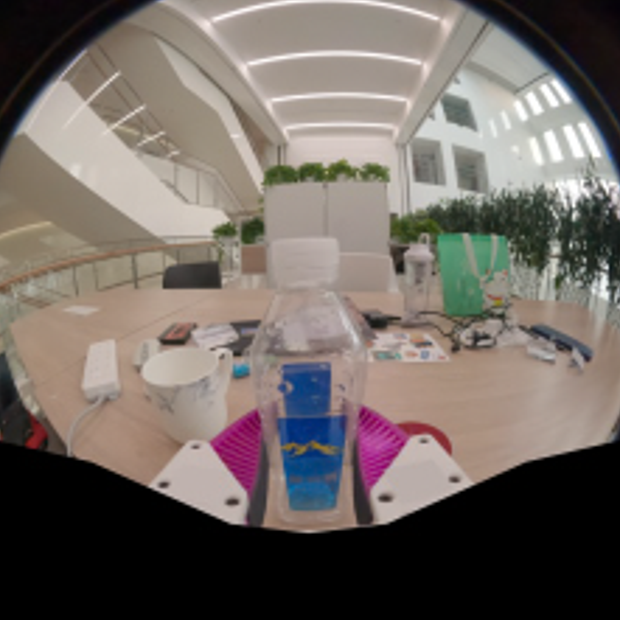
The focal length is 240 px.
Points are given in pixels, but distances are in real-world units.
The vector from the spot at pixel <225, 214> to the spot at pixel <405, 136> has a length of 228 in.
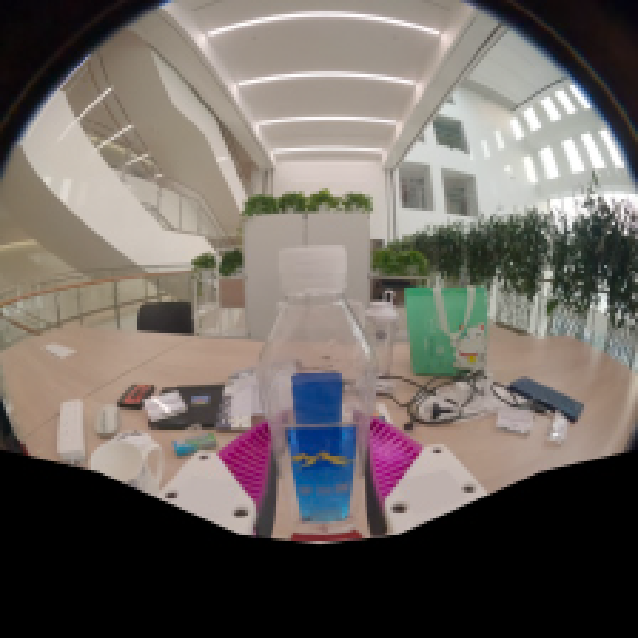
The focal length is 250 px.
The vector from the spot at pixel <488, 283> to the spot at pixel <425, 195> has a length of 167 in.
